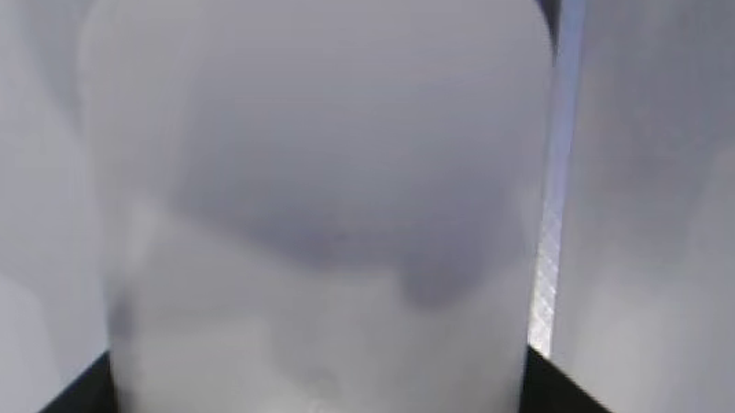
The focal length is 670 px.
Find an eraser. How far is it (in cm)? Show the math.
Pixel: (316, 239)
Opposite edges: (106, 269), (532, 269)
Size in pixels = 532 - 106 = 426 px
Physical size ≈ 5.9 cm
Depth = focal length * physical size / size in pixels = 670 * 5.9 / 426 = 9.3 cm
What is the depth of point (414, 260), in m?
0.09
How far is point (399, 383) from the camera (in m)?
0.10
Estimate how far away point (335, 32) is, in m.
0.08
